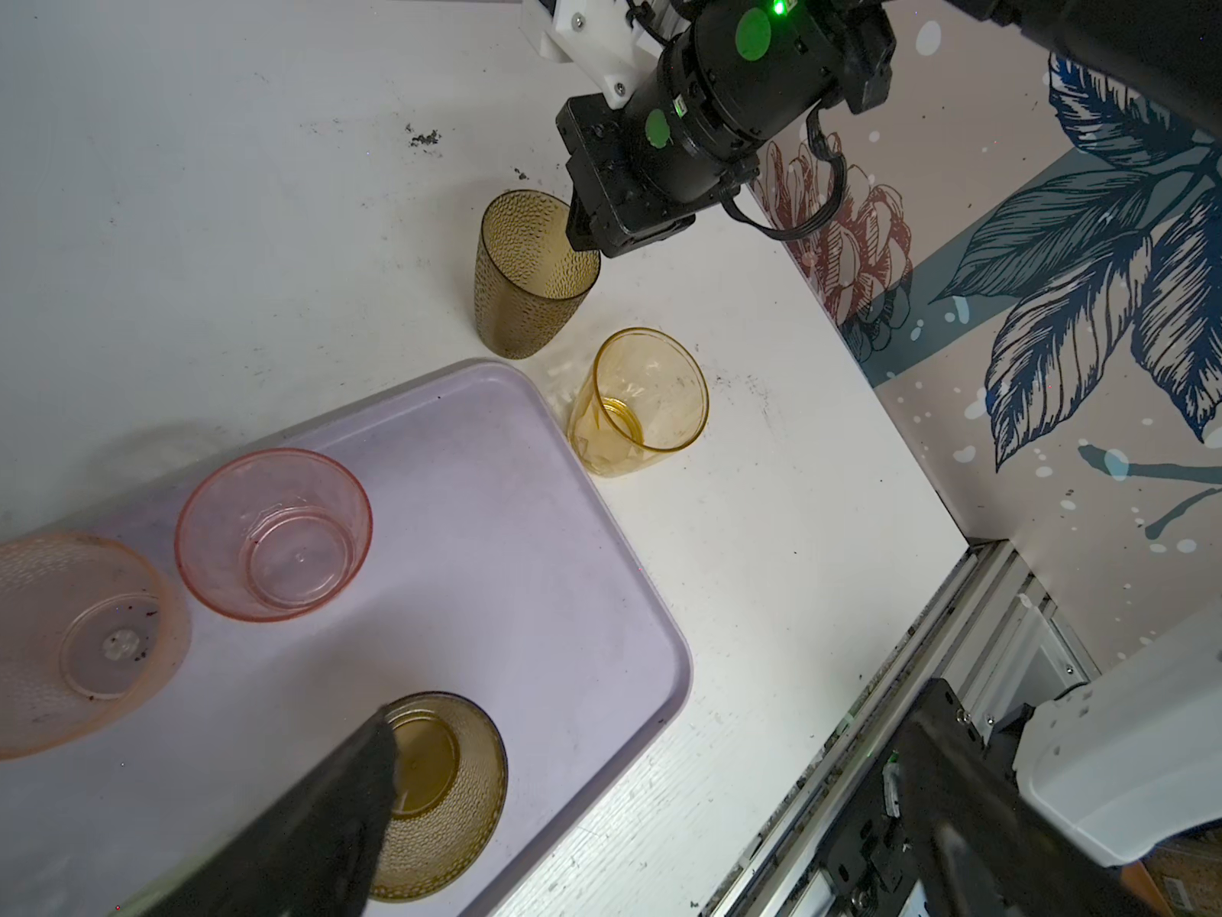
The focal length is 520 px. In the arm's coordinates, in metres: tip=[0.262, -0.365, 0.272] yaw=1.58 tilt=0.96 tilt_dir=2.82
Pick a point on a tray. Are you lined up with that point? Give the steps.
Tray: at (498, 603)
Where the gripper would land if lowered straight down: (475, 717)
Offset right in the picture: about 0.019 m
Offset up in the picture: about 0.060 m
Picture right, in the arm's axes = (cos(yaw), sin(yaw)) = (cos(1.58), sin(1.58)) = (-0.009, 1.000)
Picture up, in the arm's axes = (-sin(yaw), cos(yaw)) = (-1.000, -0.009)
Move = offset right * picture right + offset up * picture up = 0.019 * (-0.009, 1.000) + 0.060 * (-1.000, -0.009) = (-0.060, 0.018) m
New position = tip + move = (0.262, -0.365) + (-0.060, 0.018) = (0.202, -0.347) m
Length of the move = sqrt((-0.060)^2 + 0.018^2) = 0.063 m
Lined up (within 0.02 m)? 0.063 >= 0.02, so no
